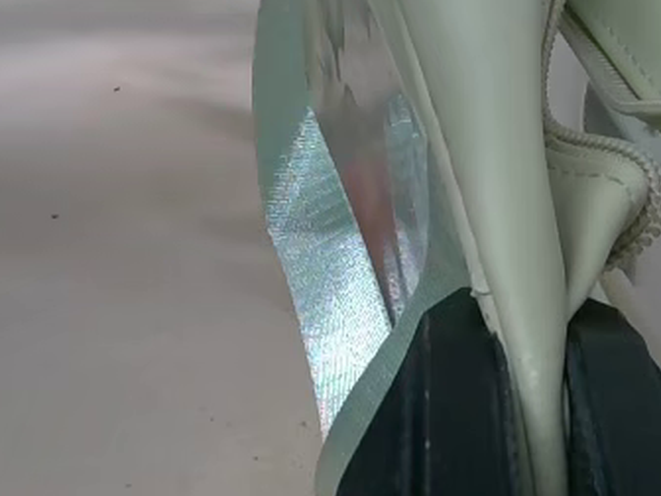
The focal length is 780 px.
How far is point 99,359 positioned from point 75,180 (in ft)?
0.34

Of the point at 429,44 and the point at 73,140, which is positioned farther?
the point at 73,140

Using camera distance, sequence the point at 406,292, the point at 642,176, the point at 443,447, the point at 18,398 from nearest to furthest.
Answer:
the point at 443,447
the point at 642,176
the point at 406,292
the point at 18,398

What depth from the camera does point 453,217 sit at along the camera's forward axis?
8.6 centimetres

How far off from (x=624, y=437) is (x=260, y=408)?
0.611 ft

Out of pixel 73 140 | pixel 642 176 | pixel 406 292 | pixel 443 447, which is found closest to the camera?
pixel 443 447

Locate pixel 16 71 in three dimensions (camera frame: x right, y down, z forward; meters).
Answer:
(-0.152, -0.087, 0.402)

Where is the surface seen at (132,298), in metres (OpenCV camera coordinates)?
(-0.067, 0.017, 0.280)

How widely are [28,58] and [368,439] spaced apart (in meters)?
0.40

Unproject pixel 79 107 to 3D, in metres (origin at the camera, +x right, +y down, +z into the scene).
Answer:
(-0.114, -0.065, 0.376)

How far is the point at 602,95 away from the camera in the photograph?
119 mm

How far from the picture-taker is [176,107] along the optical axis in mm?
371

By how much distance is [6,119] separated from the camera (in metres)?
0.37

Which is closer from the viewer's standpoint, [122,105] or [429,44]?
[429,44]

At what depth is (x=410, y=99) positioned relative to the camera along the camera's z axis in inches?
4.19

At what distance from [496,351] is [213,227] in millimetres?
242

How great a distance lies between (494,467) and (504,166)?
3.6 centimetres

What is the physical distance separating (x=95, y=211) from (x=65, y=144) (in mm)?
52

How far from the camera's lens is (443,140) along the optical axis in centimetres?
9.2

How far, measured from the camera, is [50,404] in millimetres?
248

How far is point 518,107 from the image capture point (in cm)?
8.9

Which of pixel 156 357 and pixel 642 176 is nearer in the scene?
pixel 642 176

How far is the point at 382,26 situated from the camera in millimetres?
119
